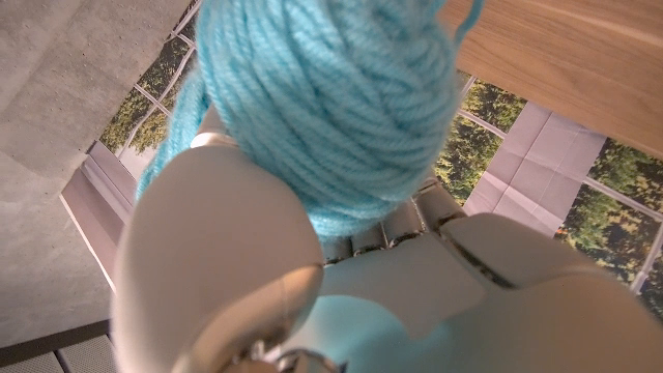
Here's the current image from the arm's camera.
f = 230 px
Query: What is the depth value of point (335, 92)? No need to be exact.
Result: I'd estimate 7 cm.
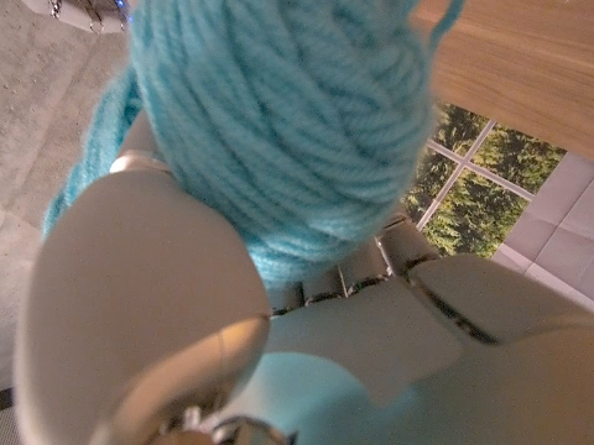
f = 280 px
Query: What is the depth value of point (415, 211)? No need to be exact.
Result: I'd estimate 54 cm.
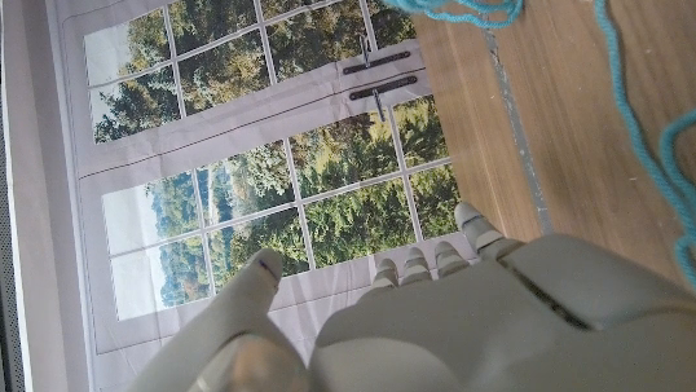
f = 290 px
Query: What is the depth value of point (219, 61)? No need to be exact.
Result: I'd estimate 60 cm.
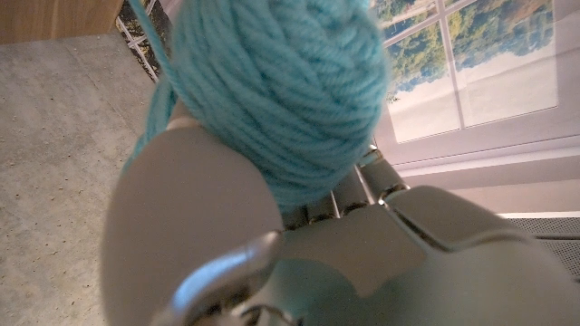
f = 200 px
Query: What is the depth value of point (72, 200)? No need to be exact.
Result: I'd estimate 61 cm.
